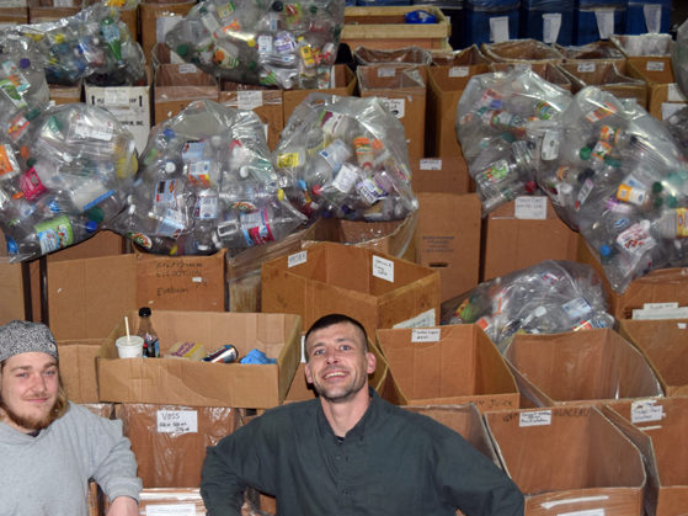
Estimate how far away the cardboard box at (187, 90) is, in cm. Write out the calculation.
Endpoints: (153, 92), (219, 92)
Actual size: about 31.4 cm
Size in the image = 219 - 153 = 66 px
Focal length: about 1010 px
Depth = focal length * actual size / size in the image = 1010 * 31.4 / 66 = 480.5 cm
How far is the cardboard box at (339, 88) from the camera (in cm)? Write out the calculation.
Endpoints: (282, 106), (355, 76)
Actual size: about 39.7 cm
Size in the image = sqrt((355 - 282)^2 + (106 - 76)^2) = 79 px
Depth = focal length * actual size / size in the image = 1010 * 39.7 / 79 = 507.6 cm
